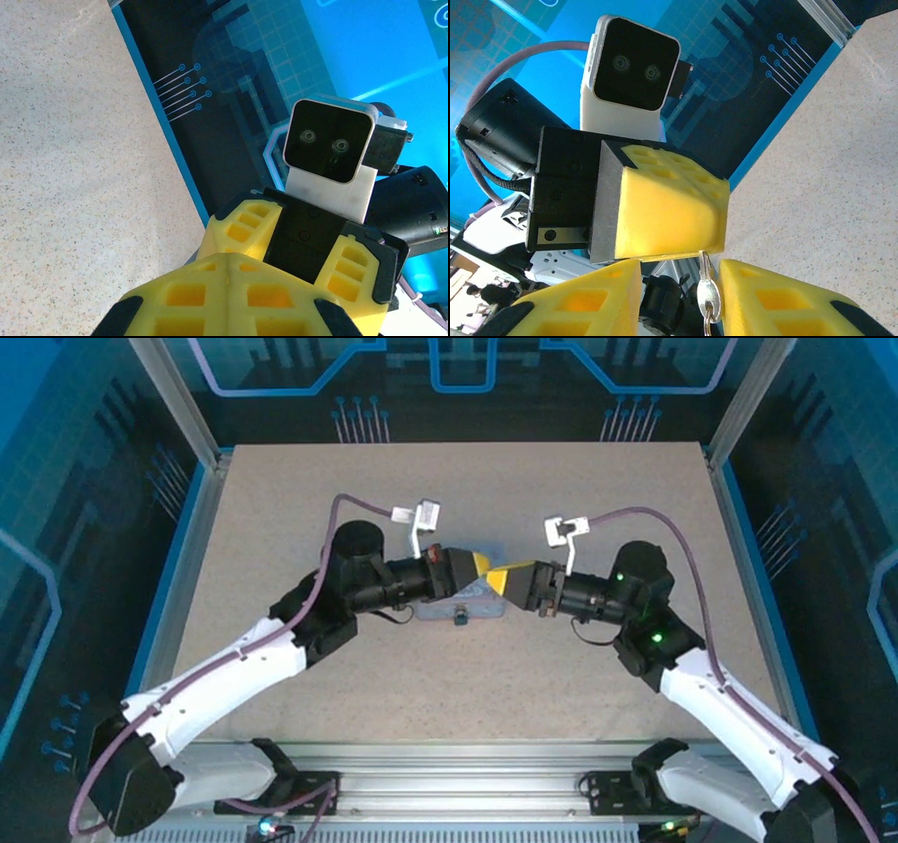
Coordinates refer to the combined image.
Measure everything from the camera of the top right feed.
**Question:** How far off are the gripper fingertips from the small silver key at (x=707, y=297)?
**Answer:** Roughly 12 millimeters.

